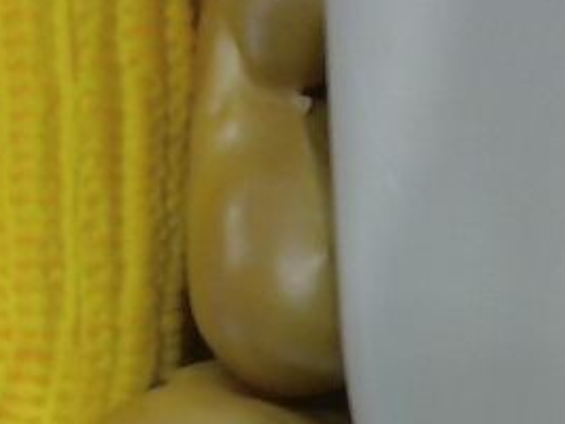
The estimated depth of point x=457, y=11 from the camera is 10.6 centimetres.
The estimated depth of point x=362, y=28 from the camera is 11.1 centimetres.
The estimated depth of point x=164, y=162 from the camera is 15.5 centimetres.
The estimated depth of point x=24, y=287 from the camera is 16.2 centimetres.
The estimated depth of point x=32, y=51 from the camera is 15.3 centimetres.
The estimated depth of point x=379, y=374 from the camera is 11.7 centimetres.
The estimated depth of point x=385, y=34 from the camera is 10.9 centimetres.
